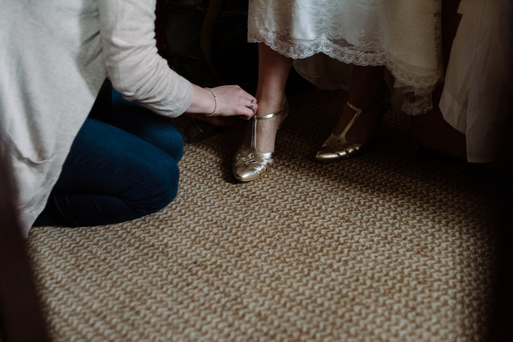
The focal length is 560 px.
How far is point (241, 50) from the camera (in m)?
1.395
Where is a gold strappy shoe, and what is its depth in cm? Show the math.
Pixel: (254, 157)
Edge pixels: (241, 181), (287, 101)
Span in pixels = √((287 − 241)² + (181 − 101)²) = 92 px
Actual span ≈ 20.4 cm
Distance = focal length × actual span / span in pixels = 560 × 20.4 / 92 = 124.2 cm
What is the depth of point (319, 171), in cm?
124.3
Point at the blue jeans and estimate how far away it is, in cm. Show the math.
Pixel: (116, 168)
Edge pixels: (35, 225), (170, 121)
Span in pixels = √((170 − 35)² + (225 − 121)²) = 170 px
Actual span ≈ 32.6 cm
Distance = focal length × actual span / span in pixels = 560 × 32.6 / 170 = 107.4 cm
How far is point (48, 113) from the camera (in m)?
0.914
